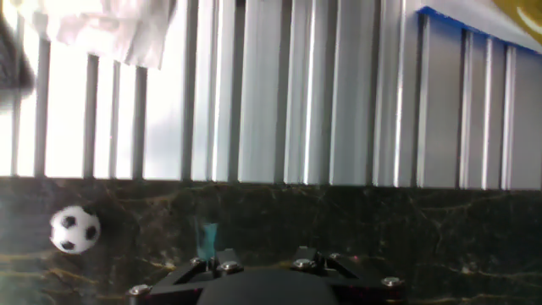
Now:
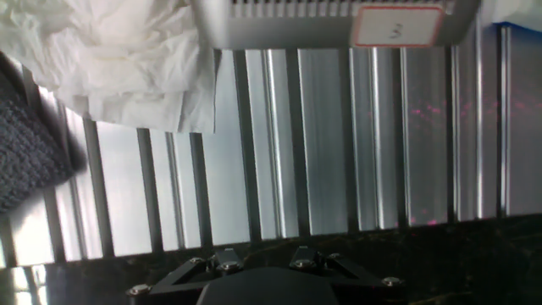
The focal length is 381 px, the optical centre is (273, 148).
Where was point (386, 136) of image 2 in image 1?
[318, 97]
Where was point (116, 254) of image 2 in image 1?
[46, 174]
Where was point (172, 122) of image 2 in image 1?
[121, 52]
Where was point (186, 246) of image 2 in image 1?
[117, 176]
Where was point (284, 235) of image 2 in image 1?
[214, 179]
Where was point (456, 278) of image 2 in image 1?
[369, 240]
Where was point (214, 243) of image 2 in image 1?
[145, 177]
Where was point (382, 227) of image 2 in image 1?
[305, 181]
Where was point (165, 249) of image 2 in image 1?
[96, 176]
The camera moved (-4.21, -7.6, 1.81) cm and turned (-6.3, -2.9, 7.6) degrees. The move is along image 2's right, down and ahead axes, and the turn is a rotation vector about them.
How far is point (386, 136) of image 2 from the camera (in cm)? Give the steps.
Same point in image 1: (318, 97)
Lens distortion: small
Corrected for the turn = (318, 97) rotated by (6.3, 2.9, -7.6) degrees = (329, 46)
Parallax in y = 46 - 136 = -90 px
Pixels from centre = 46 - 148 = -102 px
Depth = (focal length · move down - pixels from centre · move ahead) / parallax = (381 · (-7.6) - (-102) · 1.81) / (-90) = (-2895.6 - (-184.62)) / (-90) = -2710.98 / (-90) = 30.1 cm
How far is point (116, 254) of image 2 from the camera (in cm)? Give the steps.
Same point in image 1: (46, 174)
Lens distortion: small
Corrected for the turn = (46, 174) rotated by (6.3, 2.9, -7.6) degrees = (75, 160)
Parallax in y = 160 - 254 = -94 px
Pixels from centre = 160 - 148 = 12 px
Depth = (focal length · move down - pixels from centre · move ahead) / parallax = (381 · (-7.6) - 12 · 1.81) / (-94) = (-2895.6 - 21.72) / (-94) = -2917.32 / (-94) = 31.0 cm
